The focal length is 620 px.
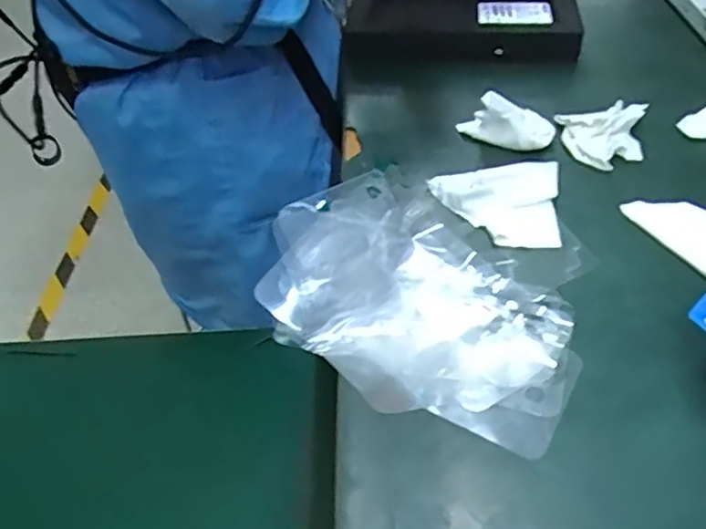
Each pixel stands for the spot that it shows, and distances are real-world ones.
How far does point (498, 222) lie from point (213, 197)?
0.394 m

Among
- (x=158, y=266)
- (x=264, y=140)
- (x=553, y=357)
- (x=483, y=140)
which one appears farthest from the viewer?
(x=158, y=266)

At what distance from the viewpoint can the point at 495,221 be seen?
0.424m

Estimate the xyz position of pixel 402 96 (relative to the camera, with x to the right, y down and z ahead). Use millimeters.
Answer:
(45, -152, 556)

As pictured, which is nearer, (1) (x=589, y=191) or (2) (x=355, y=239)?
(2) (x=355, y=239)

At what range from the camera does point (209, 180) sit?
2.301 feet

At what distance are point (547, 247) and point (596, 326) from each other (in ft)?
0.232

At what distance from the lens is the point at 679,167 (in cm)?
46.4

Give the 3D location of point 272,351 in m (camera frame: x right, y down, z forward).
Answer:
(-0.088, 0.095, 0.674)

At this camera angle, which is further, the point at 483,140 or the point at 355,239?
the point at 483,140

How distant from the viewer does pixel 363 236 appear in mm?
395

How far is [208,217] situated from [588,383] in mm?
511

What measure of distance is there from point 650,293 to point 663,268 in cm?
2.7

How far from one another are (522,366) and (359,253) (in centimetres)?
12.0

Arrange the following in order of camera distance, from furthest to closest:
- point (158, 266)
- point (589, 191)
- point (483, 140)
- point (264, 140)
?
point (158, 266), point (264, 140), point (483, 140), point (589, 191)

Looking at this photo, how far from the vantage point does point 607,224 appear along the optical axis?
0.425 metres

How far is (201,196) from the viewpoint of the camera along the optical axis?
2.365 feet

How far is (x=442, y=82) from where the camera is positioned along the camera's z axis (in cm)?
56.5

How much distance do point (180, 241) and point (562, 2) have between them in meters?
0.504

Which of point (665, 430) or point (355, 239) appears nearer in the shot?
point (665, 430)

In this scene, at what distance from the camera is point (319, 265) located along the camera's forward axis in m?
0.372

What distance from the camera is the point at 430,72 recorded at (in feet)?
1.849

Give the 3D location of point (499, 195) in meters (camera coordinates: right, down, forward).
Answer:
(0.104, -0.049, 0.439)
